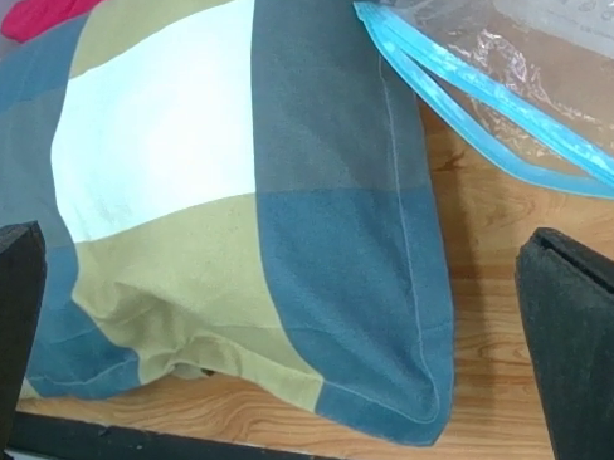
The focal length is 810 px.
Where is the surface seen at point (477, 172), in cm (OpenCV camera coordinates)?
(11.5, -4.0, 55.4)

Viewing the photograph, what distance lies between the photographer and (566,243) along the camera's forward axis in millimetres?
132

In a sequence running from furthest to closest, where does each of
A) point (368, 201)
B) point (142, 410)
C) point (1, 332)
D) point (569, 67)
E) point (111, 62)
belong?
point (142, 410) > point (111, 62) > point (368, 201) > point (569, 67) > point (1, 332)

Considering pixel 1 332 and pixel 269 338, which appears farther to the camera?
pixel 269 338

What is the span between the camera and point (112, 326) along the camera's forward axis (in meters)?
0.599

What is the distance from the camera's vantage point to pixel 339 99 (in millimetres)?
505

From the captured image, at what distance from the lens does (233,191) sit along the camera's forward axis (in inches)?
19.76

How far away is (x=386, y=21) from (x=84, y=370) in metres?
0.369

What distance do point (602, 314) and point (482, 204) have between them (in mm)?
444

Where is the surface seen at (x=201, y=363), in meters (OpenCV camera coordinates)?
(-0.075, 0.093, 0.581)

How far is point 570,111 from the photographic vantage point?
0.425m

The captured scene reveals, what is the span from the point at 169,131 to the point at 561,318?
1.451 ft

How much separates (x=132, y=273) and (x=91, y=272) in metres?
0.056

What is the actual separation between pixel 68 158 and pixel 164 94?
104 mm

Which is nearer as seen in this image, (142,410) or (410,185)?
(410,185)

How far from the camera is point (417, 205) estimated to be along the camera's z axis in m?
0.500

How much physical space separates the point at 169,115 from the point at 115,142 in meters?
0.056

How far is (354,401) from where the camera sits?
493mm

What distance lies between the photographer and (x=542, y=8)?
445mm

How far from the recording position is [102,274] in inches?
23.17

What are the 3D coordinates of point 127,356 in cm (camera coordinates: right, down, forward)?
(-13.7, 9.5, 62.3)

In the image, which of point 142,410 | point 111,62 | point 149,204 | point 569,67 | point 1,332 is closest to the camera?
point 1,332

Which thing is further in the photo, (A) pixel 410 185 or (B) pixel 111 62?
(B) pixel 111 62
